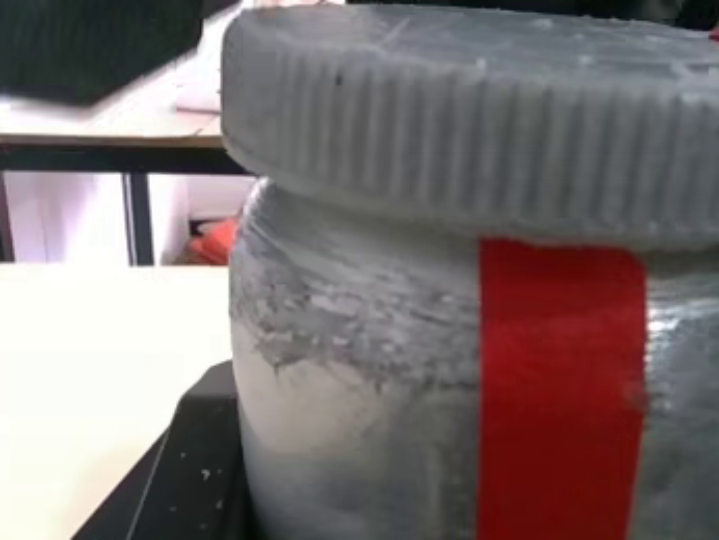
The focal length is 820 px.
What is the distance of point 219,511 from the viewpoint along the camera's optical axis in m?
0.064

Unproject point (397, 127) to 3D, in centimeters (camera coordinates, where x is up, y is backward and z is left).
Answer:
(0.9, -5.3, -0.3)

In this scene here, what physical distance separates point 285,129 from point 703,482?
0.038 meters

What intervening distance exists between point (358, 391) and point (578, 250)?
1.8 cm

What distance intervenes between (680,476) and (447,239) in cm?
2.3

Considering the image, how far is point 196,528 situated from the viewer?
0.205ft

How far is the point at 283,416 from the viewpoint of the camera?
6.0cm

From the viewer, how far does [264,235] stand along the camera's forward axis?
0.201 ft

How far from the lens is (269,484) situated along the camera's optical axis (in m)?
0.063

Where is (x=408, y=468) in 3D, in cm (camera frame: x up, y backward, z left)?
(-1.4, -5.6, -0.3)

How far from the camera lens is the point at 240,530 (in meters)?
0.065

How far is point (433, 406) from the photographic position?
2.14 inches

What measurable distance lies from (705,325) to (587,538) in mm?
17

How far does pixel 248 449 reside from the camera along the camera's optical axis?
0.215 ft

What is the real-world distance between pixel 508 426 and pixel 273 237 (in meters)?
0.022

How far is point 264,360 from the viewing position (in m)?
0.061

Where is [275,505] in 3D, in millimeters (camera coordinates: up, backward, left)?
(-18, -63, 6)

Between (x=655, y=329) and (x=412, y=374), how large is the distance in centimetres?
1.7
